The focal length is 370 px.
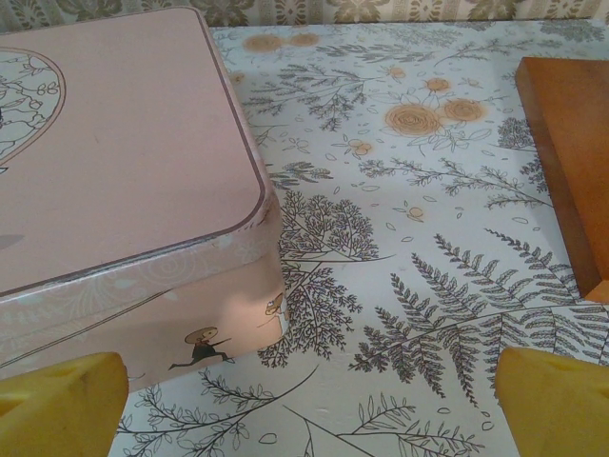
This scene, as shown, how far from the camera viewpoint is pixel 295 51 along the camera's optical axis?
35.2cm

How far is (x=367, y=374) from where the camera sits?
161 mm

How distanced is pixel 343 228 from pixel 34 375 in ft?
0.524

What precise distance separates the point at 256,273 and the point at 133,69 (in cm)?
11.4

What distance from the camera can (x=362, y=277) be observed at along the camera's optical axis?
19.2 centimetres

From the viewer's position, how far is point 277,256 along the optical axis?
0.427 ft

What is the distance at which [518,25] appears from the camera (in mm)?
375

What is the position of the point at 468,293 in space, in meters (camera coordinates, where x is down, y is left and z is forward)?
(0.033, -0.080, 0.184)

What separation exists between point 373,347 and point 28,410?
0.132m

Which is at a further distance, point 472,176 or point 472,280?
point 472,176

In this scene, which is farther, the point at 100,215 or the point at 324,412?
the point at 324,412

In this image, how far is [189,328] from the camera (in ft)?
0.438

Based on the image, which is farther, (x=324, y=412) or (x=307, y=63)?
(x=307, y=63)

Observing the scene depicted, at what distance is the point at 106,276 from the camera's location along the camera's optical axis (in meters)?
0.098

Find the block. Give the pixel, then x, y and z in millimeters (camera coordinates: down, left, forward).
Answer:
(566,143), at (-53, -163, 231)

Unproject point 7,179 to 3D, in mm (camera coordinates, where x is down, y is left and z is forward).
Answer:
(-16, 100, 122)

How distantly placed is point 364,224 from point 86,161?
0.142 meters

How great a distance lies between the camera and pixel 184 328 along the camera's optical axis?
132 millimetres
